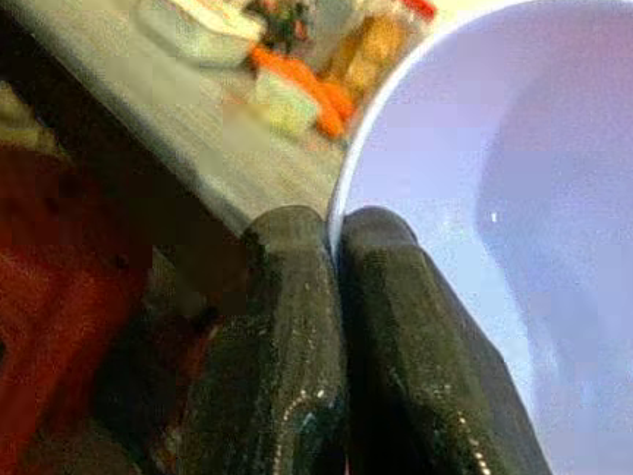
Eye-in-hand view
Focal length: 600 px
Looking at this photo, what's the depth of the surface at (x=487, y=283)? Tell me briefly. Roughly 5.8 in from the viewpoint.
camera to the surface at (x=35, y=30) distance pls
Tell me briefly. Estimated at 19.6 in.
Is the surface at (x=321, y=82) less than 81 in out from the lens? yes
